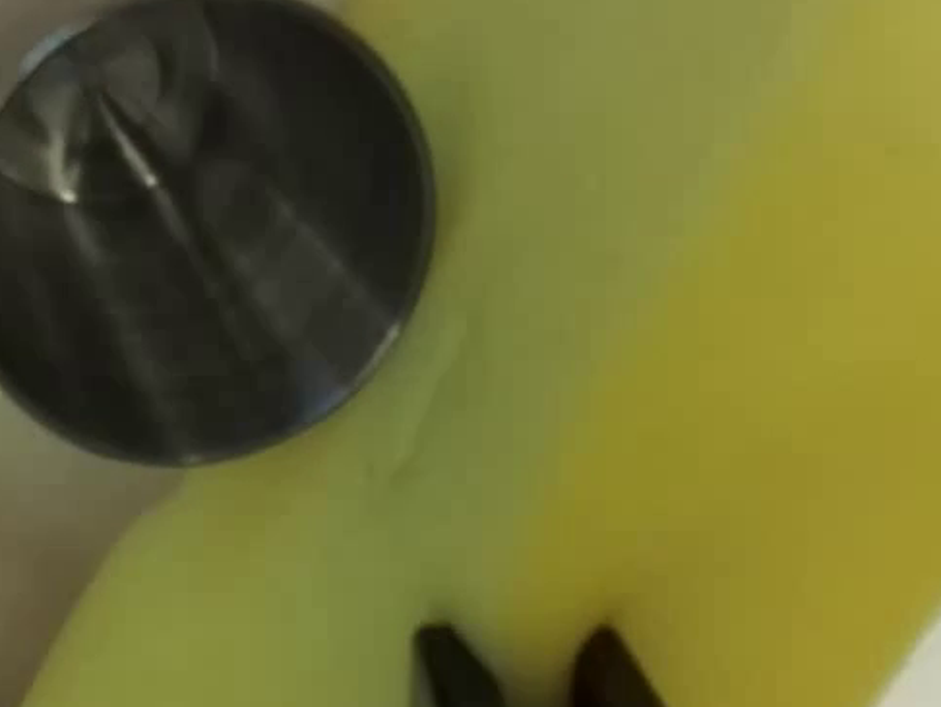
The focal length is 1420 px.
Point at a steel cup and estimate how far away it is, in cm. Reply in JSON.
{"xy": [186, 231], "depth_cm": 17.5}
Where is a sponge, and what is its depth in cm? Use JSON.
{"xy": [885, 291], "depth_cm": 14.5}
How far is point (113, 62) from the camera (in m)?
0.165
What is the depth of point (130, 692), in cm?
20.9
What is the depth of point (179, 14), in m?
0.161
